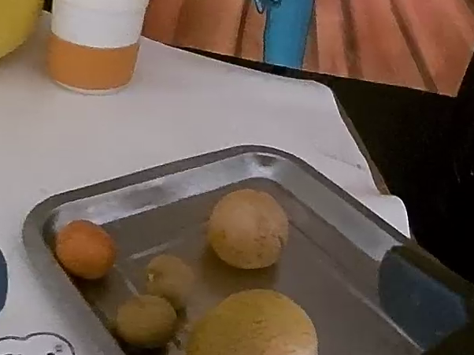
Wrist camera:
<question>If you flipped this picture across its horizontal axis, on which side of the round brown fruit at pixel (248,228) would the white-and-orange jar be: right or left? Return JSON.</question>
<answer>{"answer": "left"}</answer>
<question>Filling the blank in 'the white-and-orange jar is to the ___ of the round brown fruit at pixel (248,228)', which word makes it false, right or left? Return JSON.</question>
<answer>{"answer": "right"}</answer>
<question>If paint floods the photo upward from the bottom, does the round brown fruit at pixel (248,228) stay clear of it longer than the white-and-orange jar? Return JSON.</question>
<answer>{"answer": "no"}</answer>
